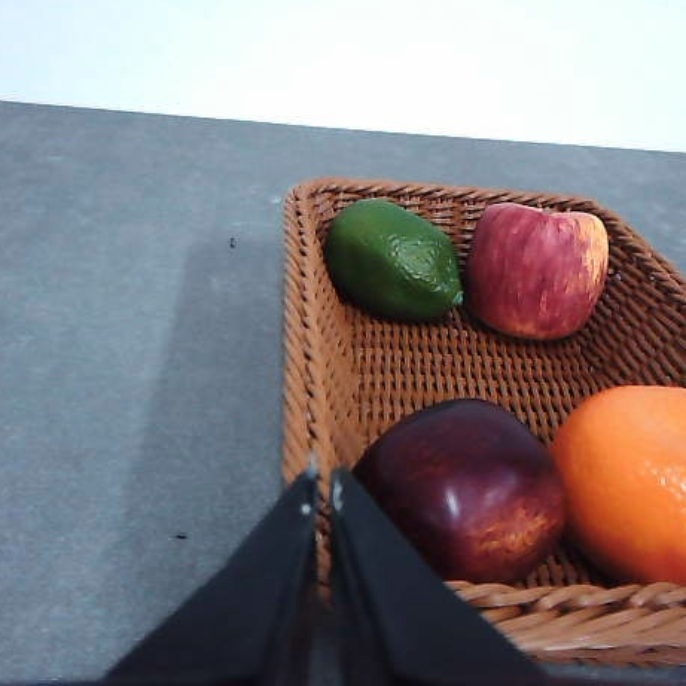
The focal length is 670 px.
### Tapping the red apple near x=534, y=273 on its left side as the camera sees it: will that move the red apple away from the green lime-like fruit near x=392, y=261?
yes

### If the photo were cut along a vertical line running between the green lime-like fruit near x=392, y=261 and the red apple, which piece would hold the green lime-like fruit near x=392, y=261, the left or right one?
left

